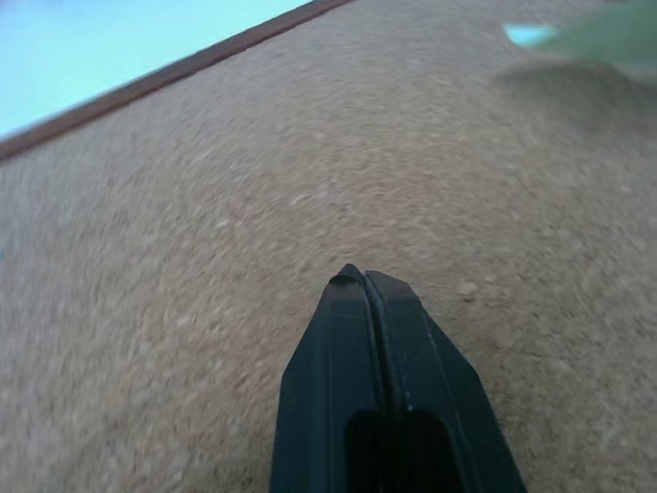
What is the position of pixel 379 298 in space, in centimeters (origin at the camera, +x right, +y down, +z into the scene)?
(1.0, 1.1, 8.3)

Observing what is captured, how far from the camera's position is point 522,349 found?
93 millimetres

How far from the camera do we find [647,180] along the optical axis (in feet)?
0.399

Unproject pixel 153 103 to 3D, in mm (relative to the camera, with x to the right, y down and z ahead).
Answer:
(-82, -67, 191)

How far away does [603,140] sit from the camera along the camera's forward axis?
0.135 metres

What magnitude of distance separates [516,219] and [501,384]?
2.01 inches

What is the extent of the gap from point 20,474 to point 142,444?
2.7 cm

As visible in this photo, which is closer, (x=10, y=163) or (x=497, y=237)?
(x=497, y=237)

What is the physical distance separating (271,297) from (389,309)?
4.2 cm

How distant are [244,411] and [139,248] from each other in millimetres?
66

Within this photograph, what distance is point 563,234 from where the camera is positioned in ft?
0.369

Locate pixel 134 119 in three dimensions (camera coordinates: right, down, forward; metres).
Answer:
(-0.087, -0.057, 0.183)

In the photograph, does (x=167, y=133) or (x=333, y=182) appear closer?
(x=333, y=182)

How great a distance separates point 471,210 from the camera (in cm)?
12.2

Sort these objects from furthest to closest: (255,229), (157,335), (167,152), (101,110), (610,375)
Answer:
(101,110)
(167,152)
(255,229)
(157,335)
(610,375)

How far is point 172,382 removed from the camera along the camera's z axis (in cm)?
9.7

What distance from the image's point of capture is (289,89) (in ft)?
0.602

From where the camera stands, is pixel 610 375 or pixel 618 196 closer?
pixel 610 375

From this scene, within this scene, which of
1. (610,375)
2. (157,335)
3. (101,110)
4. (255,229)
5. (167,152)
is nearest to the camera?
(610,375)

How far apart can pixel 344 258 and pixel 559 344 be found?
57mm

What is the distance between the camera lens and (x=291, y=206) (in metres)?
0.133

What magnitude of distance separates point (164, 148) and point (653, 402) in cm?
17.1

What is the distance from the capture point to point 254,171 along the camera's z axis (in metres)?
0.147
